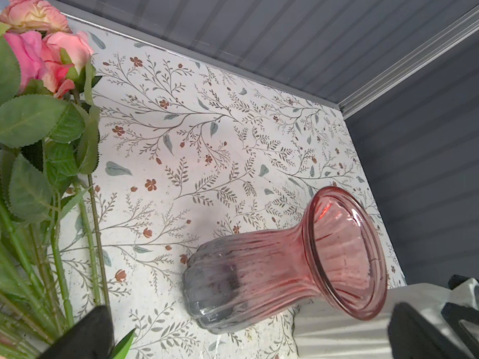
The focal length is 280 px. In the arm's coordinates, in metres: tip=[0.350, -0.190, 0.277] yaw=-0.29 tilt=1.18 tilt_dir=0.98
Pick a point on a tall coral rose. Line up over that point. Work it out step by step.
Tall coral rose: at (29, 13)
Spot straight below the gripper: (81, 357)
Offset right in the picture ~ -0.156 m
Offset up in the picture ~ 0.292 m
Picture right, in the arm's axes = (cos(yaw), sin(yaw)) = (cos(-0.29), sin(-0.29)) = (0.958, -0.286)
Picture up, in the arm's axes = (-sin(yaw), cos(yaw)) = (0.286, 0.958)
Move = offset right * picture right + offset up * picture up = -0.156 * (0.958, -0.286) + 0.292 * (0.286, 0.958) = (-0.066, 0.324) m
Goal = tip + move = (0.350, -0.190) + (-0.066, 0.324) = (0.284, 0.134) m
Length of the move = sqrt((-0.066)**2 + 0.324**2) = 0.331 m
Lined up already (within 0.02 m)? 0.331 >= 0.02, so no
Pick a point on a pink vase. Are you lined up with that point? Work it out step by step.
Pink vase: at (248, 274)
Spot straight below the gripper: (81, 357)
Offset right in the picture ~ 0.105 m
Offset up in the picture ~ 0.061 m
Picture right, in the arm's axes = (cos(yaw), sin(yaw)) = (cos(-0.29), sin(-0.29)) = (0.958, -0.286)
Picture up, in the arm's axes = (-sin(yaw), cos(yaw)) = (0.286, 0.958)
Move = offset right * picture right + offset up * picture up = 0.105 * (0.958, -0.286) + 0.061 * (0.286, 0.958) = (0.118, 0.028) m
Goal = tip + move = (0.350, -0.190) + (0.118, 0.028) = (0.468, -0.162) m
Length of the move = sqrt(0.118**2 + 0.028**2) = 0.121 m
Lined up (within 0.02 m)? 0.121 >= 0.02, so no
